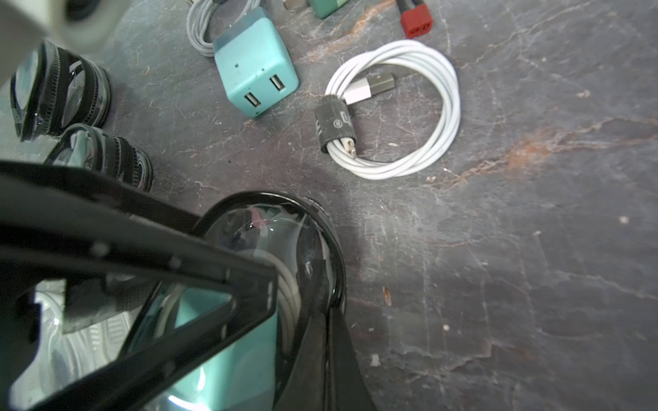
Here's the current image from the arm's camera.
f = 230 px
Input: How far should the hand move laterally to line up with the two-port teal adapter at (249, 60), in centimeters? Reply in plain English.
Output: Taken left-right from the claw, the two-port teal adapter at (249, 60) is located 4.3 centimeters to the left.
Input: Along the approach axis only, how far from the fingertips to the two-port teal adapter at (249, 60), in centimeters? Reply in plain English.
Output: In the gripper's forward direction, the gap from the tips to the two-port teal adapter at (249, 60) measures 8.6 centimeters.
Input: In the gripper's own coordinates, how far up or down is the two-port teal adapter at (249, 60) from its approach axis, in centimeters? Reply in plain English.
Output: The gripper's vertical error to the two-port teal adapter at (249, 60), expressed in its own frame, is 9.5 centimeters up.
